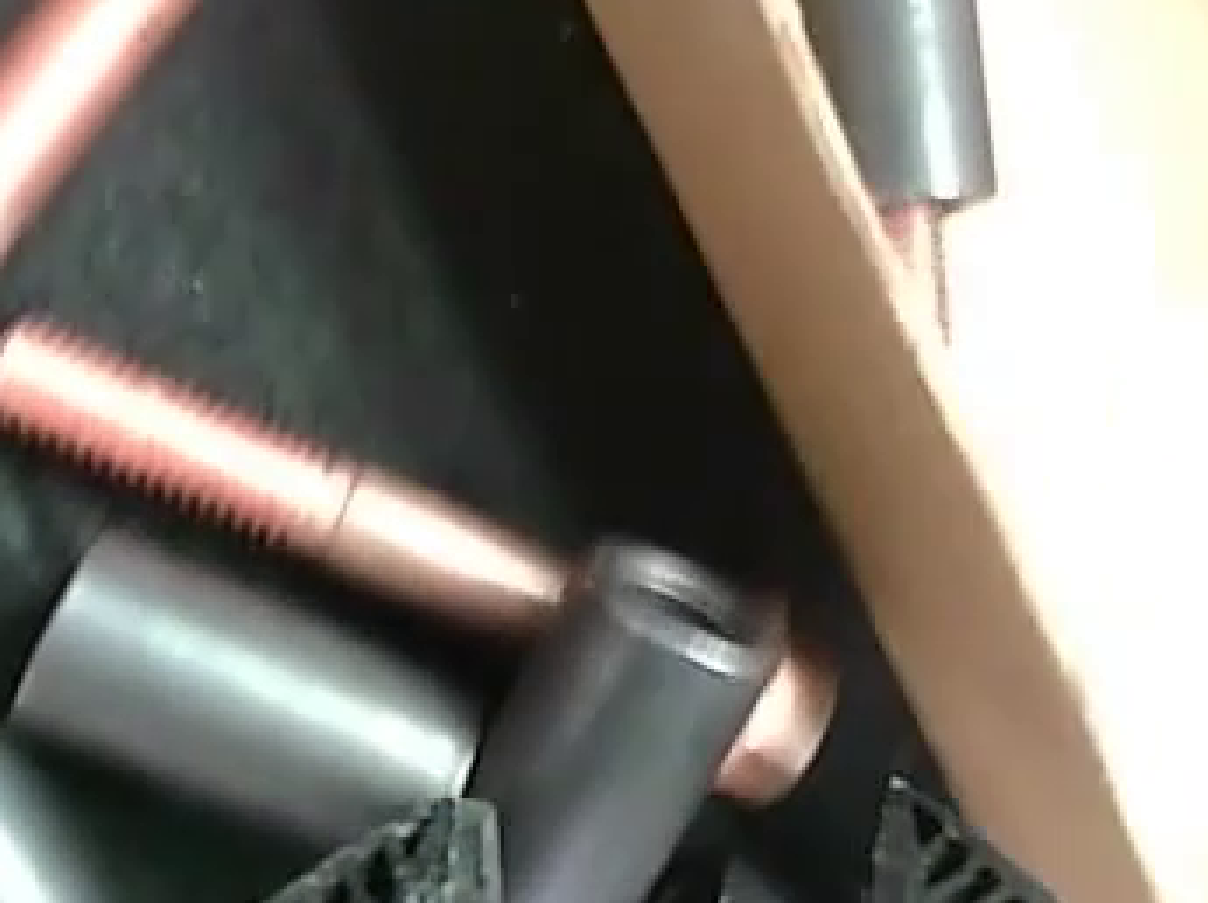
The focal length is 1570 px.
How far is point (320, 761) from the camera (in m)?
0.118
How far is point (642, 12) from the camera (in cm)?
12.5
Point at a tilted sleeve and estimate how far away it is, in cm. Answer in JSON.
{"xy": [618, 729], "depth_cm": 11.6}
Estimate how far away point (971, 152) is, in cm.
12.7
